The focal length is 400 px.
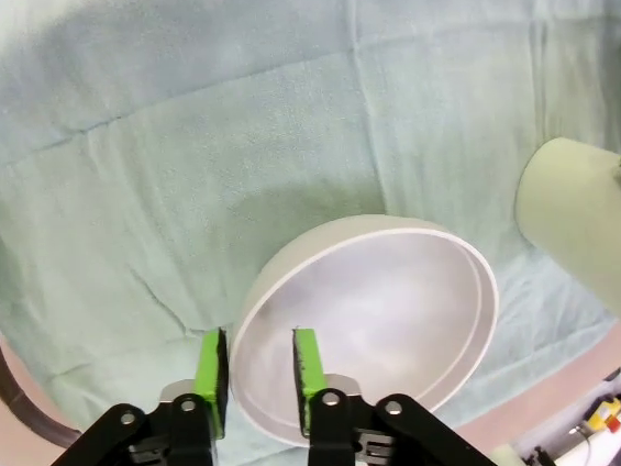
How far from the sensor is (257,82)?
0.14 meters

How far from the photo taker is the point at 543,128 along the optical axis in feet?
0.61

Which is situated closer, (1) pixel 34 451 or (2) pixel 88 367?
(2) pixel 88 367

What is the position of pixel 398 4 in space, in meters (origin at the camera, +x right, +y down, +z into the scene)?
(0.035, -0.089, 0.137)

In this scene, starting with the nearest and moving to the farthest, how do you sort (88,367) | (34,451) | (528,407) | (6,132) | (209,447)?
1. (209,447)
2. (6,132)
3. (88,367)
4. (34,451)
5. (528,407)

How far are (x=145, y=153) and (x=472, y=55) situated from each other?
146 millimetres

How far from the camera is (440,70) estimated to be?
0.16 meters

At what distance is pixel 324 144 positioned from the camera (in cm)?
16.3

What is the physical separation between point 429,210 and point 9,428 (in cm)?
30.0

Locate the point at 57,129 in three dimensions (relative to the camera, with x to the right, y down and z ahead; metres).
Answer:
(-0.095, -0.041, 0.127)

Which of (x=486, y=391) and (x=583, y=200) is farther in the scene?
(x=486, y=391)

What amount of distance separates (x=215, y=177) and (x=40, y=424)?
16.0 cm

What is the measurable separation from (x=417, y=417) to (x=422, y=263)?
82 millimetres

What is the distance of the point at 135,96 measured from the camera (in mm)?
132

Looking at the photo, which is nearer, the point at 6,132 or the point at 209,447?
the point at 209,447

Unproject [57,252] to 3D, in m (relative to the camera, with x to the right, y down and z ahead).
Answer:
(-0.112, 0.008, 0.152)

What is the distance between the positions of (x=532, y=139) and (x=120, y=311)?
0.23 m

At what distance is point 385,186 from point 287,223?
0.05 meters

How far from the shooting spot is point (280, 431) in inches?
6.25

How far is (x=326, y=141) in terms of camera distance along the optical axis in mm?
163

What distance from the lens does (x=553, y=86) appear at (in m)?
0.18

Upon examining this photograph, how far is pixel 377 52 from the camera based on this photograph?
5.84 inches

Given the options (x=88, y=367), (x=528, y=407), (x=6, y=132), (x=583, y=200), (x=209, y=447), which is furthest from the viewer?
(x=528, y=407)
